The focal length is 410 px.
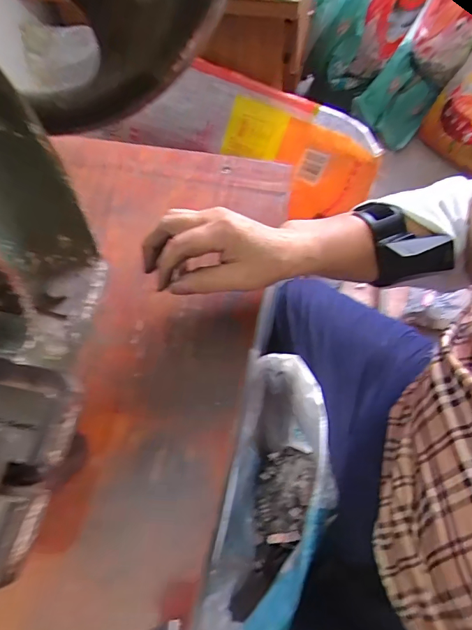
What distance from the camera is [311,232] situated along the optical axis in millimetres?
354

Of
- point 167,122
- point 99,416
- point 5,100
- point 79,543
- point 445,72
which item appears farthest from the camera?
point 445,72

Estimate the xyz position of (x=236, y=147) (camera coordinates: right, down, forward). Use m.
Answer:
(0.001, -0.350, 0.856)

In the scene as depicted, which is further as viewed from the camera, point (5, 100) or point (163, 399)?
point (163, 399)

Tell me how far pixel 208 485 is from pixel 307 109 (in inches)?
28.52

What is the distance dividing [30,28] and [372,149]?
0.66 m

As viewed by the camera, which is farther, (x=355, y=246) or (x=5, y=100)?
(x=355, y=246)

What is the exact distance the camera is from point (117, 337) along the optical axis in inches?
14.98

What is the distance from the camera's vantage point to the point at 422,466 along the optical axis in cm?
28.4

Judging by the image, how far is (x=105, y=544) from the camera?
305 mm

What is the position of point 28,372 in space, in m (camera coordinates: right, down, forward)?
(-0.142, 0.039, 0.281)

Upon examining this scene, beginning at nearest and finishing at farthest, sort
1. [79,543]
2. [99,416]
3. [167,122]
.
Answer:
[79,543]
[99,416]
[167,122]

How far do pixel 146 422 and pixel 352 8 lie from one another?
1626mm

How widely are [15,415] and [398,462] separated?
0.944ft

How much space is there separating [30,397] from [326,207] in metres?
0.83

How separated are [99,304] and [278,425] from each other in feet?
1.65

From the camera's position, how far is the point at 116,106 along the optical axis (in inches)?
12.10

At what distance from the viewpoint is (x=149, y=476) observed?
324 millimetres

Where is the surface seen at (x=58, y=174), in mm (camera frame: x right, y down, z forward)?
(-141, -111, 325)

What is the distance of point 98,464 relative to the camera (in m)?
0.33

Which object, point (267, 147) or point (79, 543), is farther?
point (267, 147)

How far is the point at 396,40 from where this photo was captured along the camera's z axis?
136.1 cm

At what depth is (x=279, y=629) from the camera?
44.9 cm
